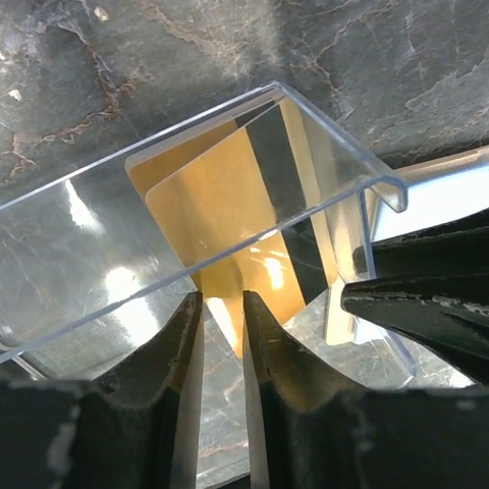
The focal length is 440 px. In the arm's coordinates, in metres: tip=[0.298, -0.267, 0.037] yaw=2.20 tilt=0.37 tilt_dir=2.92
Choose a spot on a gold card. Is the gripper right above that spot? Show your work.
Gold card: at (229, 204)
Where the gripper would land: (222, 296)
Error right in the picture ≈ 0.004 m
Error up in the picture ≈ 0.031 m
Picture right, in the arm's axes = (cos(yaw), sin(yaw)) = (cos(2.20), sin(2.20)) = (-0.589, 0.808)
Picture up, in the arm's axes = (-sin(yaw), cos(yaw)) = (-0.808, -0.589)
Move = error right * picture right + error up * picture up = 0.004 * (-0.589, 0.808) + 0.031 * (-0.808, -0.589) = (-0.027, -0.015) m
Goal = tip + move = (0.298, -0.267) + (-0.027, -0.015) = (0.271, -0.282) m
Distance to move = sqrt((-0.027)^2 + (-0.015)^2) = 0.031 m
Lined up (within 0.02 m)? 0.031 >= 0.02, so no
